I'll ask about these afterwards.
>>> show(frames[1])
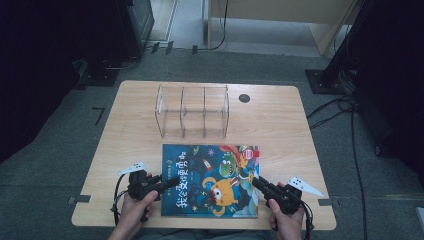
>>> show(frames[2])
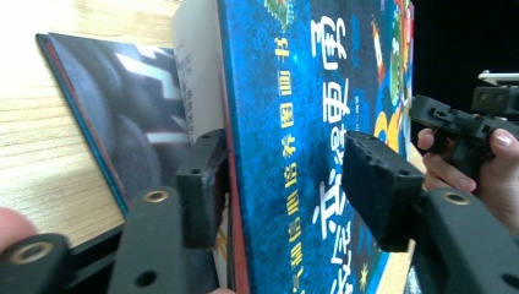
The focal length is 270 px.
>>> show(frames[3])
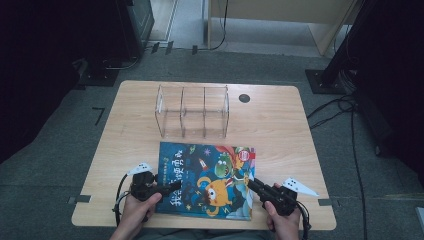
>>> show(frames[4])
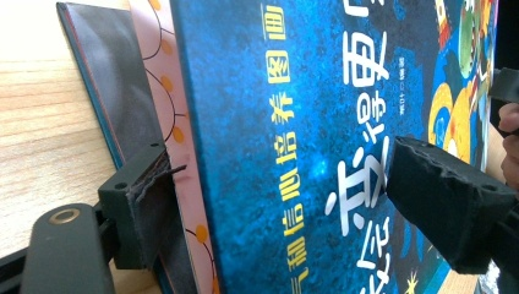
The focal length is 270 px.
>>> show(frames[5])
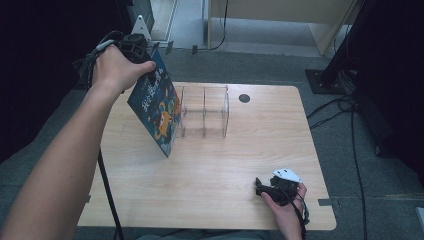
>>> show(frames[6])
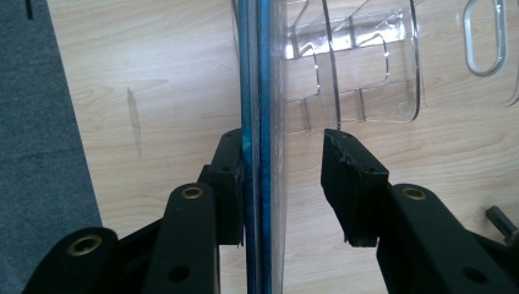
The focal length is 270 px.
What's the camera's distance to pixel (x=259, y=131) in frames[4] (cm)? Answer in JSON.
{"estimate_cm": 6}
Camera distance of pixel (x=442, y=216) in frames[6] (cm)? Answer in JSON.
{"estimate_cm": 6}
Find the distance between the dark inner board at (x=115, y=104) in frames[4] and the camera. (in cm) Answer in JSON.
{"estimate_cm": 12}
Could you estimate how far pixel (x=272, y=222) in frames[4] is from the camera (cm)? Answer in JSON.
{"estimate_cm": 6}
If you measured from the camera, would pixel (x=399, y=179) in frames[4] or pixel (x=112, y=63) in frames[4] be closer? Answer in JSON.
{"estimate": "pixel (x=399, y=179) in frames[4]"}
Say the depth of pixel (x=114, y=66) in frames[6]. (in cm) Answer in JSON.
{"estimate_cm": 34}
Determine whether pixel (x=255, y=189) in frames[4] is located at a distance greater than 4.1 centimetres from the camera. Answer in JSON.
{"estimate": true}
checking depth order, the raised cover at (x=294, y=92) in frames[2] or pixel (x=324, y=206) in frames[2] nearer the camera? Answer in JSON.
{"estimate": "raised cover at (x=294, y=92) in frames[2]"}
